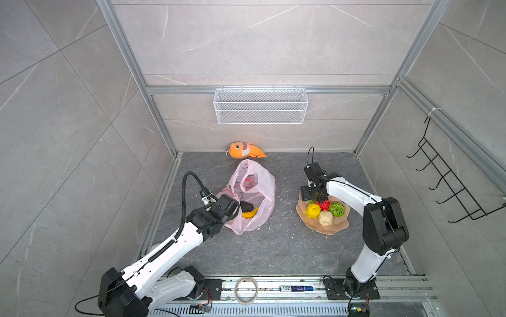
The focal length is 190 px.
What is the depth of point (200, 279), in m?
0.649
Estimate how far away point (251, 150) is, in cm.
116.5
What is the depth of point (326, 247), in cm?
86.1
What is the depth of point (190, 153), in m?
1.227
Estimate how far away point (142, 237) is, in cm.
93.7
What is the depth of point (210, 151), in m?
1.257
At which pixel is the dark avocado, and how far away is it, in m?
(246, 206), 0.933 m
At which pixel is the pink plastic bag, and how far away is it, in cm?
(254, 186), 84.0 cm
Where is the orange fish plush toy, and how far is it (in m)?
(238, 150), 1.121 m
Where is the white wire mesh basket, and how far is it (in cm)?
(288, 109), 89.9 cm
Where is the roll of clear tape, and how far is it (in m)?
(245, 277), 0.761 m
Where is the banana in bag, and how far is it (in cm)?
(247, 214), 93.5 cm
